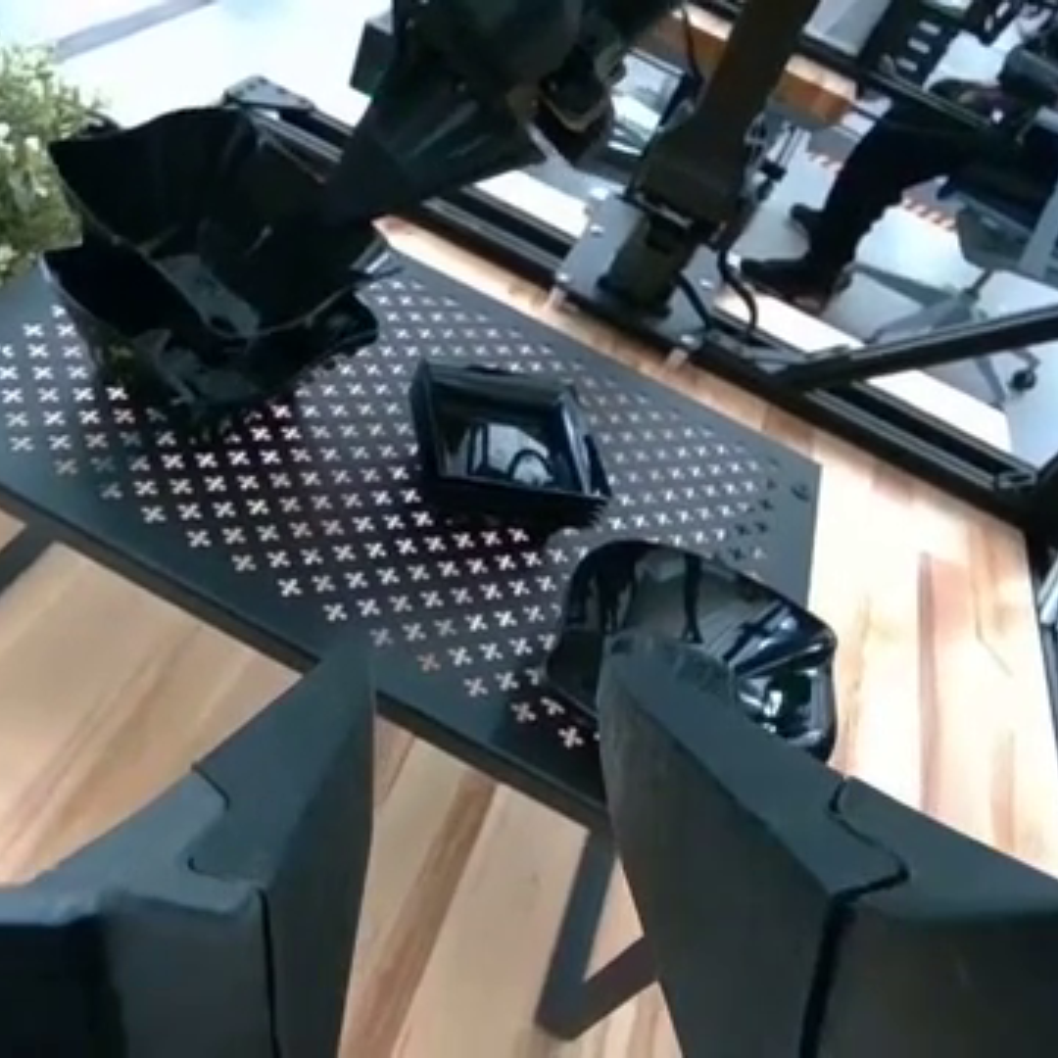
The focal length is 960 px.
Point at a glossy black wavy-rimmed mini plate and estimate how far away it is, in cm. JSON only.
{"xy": [650, 589], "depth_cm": 30.5}
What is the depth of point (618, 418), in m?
0.41
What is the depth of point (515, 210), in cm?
82.3
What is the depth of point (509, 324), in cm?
43.4
